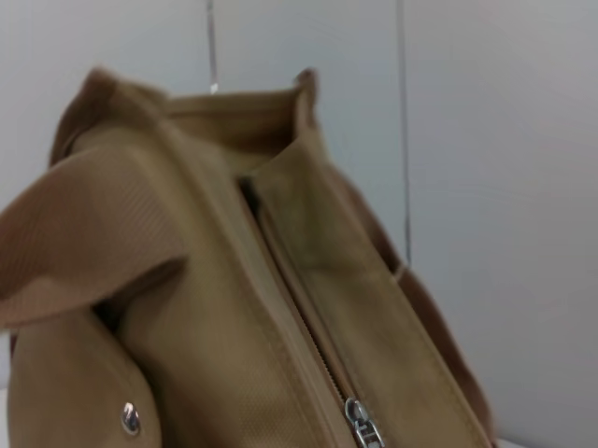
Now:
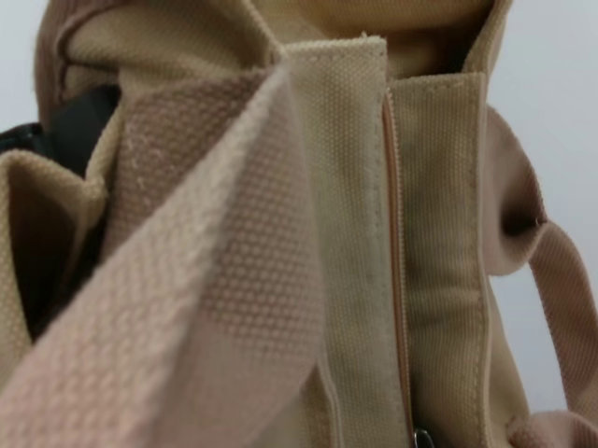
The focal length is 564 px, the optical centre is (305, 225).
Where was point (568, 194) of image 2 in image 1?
[497, 219]
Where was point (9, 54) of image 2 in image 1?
[4, 103]
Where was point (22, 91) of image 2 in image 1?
[16, 137]
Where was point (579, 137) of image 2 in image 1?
[504, 169]
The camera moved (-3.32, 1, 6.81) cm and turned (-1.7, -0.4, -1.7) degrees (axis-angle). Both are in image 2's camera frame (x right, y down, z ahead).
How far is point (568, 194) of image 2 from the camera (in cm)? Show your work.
Match in image 1: (497, 219)
Lens distortion: small
Corrected for the turn = (497, 219) rotated by (1.7, 0.4, 1.7) degrees = (502, 208)
Disparity in x = 502 - 568 = -66 px
Pixels from centre = 502 - 305 = 197 px
Depth = (focal length · move right - pixels from centre · move ahead) / disparity = (564 · (-3.32) - 197 · 6.81) / (-66) = (-1872.48 - 1341.57) / (-66) = -3214.05 / (-66) = 48.7 cm
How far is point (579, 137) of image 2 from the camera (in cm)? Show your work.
Match in image 1: (504, 169)
Lens distortion: small
Corrected for the turn = (504, 169) rotated by (1.7, 0.4, 1.7) degrees = (511, 158)
Disparity in x = 511 - 579 = -68 px
Pixels from centre = 511 - 305 = 206 px
Depth = (focal length · move right - pixels from centre · move ahead) / disparity = (564 · (-3.32) - 206 · 6.81) / (-68) = (-1872.48 - 1402.86) / (-68) = -3275.34 / (-68) = 48.2 cm
